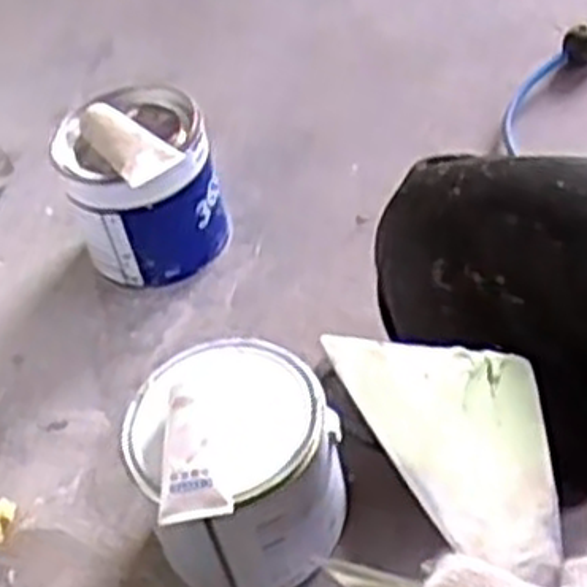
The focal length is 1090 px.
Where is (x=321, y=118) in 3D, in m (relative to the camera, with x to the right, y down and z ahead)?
(0.032, -0.202, 1.255)

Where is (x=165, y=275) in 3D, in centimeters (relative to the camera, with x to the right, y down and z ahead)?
(-13.0, -2.0, 114.6)

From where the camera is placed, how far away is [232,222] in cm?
119.4

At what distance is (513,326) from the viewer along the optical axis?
48.8 centimetres

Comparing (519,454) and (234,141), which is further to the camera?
(234,141)

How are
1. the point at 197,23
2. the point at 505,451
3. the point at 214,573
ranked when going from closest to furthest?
the point at 505,451, the point at 214,573, the point at 197,23

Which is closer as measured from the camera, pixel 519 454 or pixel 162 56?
pixel 519 454

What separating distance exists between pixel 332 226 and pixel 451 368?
0.744m

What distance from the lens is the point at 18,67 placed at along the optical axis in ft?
4.833

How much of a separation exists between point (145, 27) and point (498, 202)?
3.588 feet

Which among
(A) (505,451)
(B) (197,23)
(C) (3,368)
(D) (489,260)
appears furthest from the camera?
(B) (197,23)

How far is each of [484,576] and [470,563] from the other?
0.011m

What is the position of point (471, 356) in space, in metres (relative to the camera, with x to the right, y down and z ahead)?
(0.074, 0.026, 0.454)

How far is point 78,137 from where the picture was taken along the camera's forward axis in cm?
113.3

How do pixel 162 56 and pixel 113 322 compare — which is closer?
pixel 113 322

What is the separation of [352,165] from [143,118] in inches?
9.66

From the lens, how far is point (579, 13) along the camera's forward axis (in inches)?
57.76

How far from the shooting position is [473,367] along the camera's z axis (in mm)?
450

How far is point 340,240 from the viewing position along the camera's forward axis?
1.157 metres

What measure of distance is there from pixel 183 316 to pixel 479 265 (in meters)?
0.656

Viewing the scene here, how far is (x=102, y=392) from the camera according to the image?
1069 millimetres

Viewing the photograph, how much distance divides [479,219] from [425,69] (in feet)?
3.054

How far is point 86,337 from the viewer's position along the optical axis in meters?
1.121
